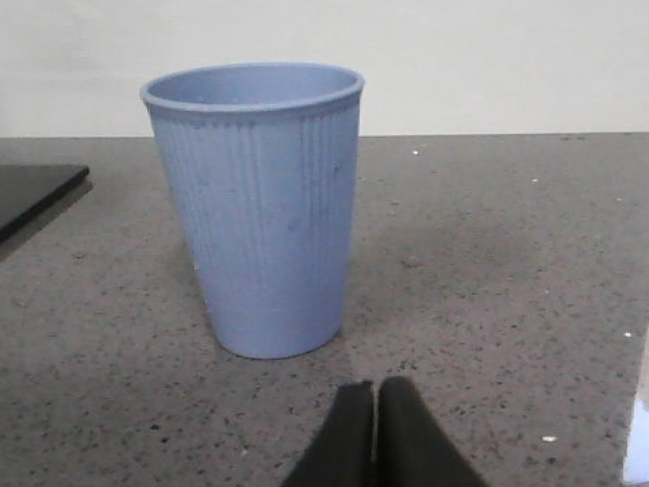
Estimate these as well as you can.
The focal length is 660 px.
Operator: Would the gripper still be short of the cup after advancing 54 millimetres in the direction it points? (yes/no)
Robot: Yes.
Operator: Looking at this frame, should the TCP go left to align with the cup? (yes/no)
Robot: Yes.
Operator: How far above or below the gripper's pointing line is the cup in the wrist camera image? No need to be exact.
Robot: Up by 4 millimetres.
